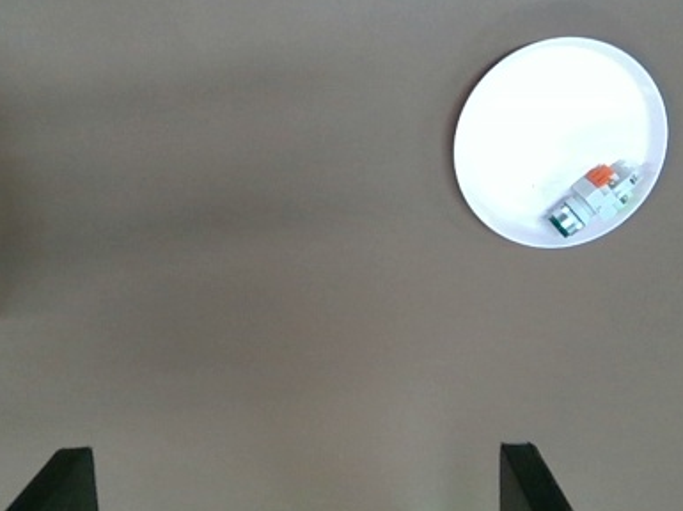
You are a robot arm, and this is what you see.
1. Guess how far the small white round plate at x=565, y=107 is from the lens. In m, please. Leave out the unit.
0.592
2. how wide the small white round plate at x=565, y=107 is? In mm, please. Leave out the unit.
185
